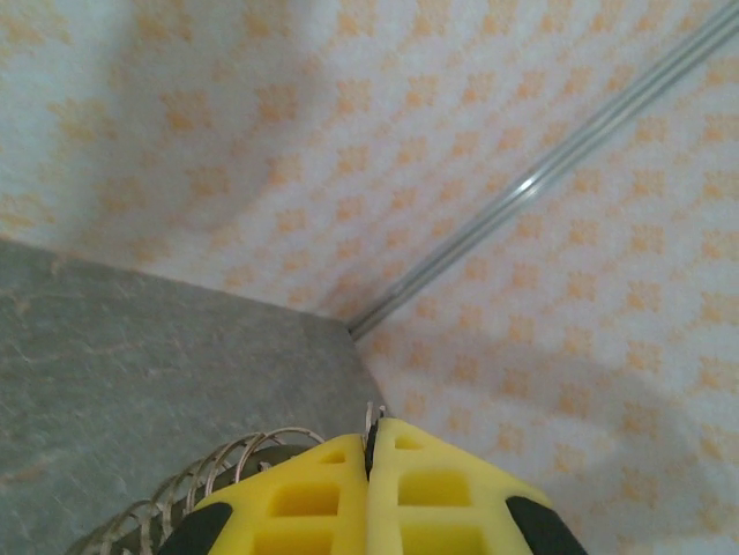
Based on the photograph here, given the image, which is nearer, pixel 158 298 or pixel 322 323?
pixel 158 298

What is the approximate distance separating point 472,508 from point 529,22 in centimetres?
63.7

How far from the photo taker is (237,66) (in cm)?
44.8

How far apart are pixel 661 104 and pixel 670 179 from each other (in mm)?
135

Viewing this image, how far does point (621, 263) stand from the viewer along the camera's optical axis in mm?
731

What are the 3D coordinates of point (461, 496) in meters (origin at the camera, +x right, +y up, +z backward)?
(0.015, -0.034, -0.070)

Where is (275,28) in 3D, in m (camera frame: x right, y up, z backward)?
(-0.086, 0.242, -0.436)

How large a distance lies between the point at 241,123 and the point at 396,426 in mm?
476

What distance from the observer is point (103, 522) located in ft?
1.20

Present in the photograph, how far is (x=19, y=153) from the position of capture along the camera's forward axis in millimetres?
419

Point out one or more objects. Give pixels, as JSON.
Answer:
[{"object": "spiral notebook", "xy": [221, 476]}]

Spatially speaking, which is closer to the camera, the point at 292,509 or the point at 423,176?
the point at 292,509

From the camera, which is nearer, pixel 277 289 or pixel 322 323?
pixel 277 289

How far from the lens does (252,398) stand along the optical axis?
1.952 feet

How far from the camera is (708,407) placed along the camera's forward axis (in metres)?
0.63

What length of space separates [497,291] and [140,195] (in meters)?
0.61

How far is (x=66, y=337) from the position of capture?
1.471 ft

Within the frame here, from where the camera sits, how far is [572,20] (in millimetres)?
587
